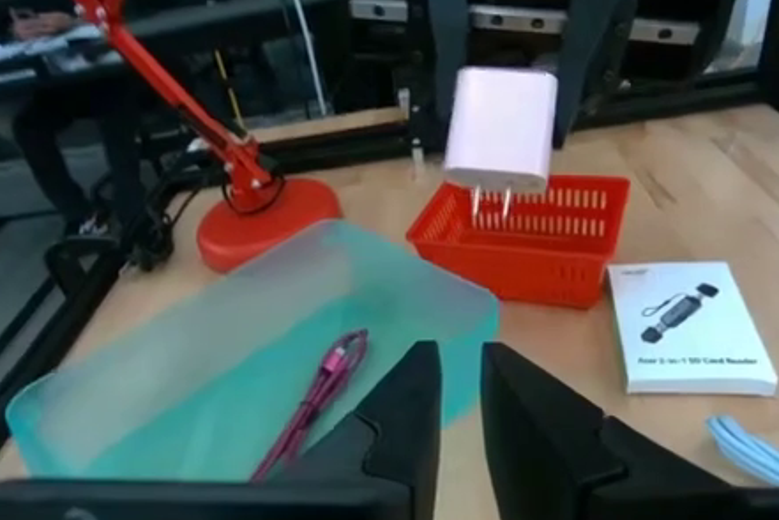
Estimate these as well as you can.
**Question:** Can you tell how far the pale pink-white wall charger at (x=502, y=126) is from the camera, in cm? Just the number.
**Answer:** 22.6

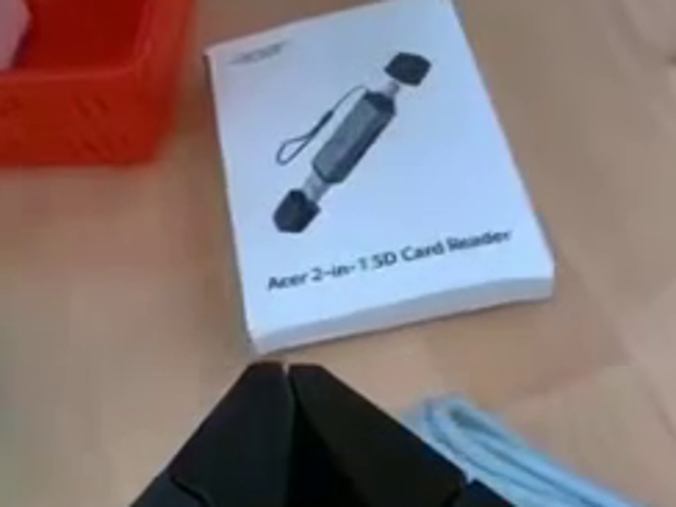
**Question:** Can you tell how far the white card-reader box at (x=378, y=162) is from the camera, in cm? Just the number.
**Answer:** 26.8

